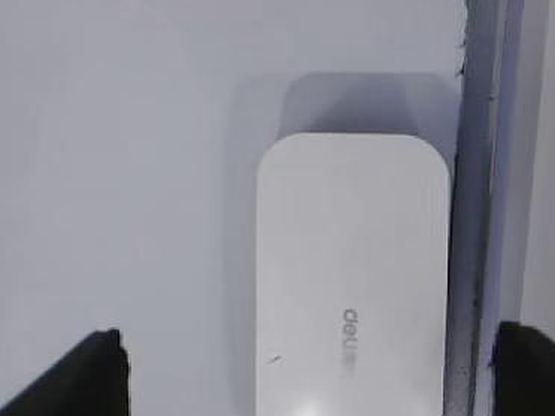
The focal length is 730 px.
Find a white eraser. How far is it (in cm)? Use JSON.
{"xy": [351, 203], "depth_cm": 23.9}
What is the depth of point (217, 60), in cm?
25.6
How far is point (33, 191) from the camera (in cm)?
26.9
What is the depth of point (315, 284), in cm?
24.4
